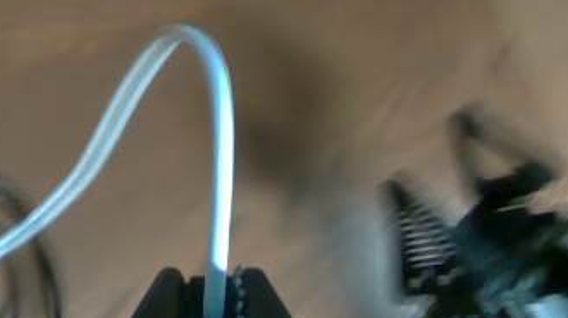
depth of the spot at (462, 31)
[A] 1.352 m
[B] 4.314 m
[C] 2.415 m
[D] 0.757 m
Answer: [D]
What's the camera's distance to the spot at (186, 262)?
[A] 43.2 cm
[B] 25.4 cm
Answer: [A]
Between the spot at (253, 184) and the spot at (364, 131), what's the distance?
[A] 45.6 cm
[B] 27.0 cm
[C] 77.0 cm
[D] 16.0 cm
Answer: [D]
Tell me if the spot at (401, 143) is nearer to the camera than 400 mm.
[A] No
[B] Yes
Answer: [A]
